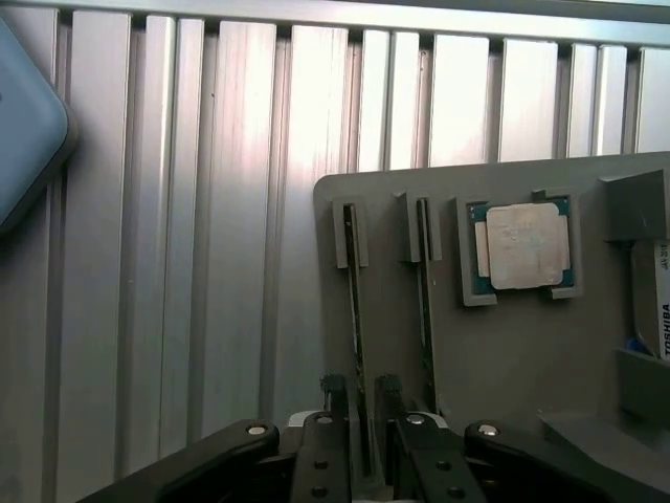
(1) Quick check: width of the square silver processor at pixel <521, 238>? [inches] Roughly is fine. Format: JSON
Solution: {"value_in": 2}
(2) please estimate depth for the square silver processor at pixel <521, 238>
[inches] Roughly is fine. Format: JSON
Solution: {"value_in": 8}
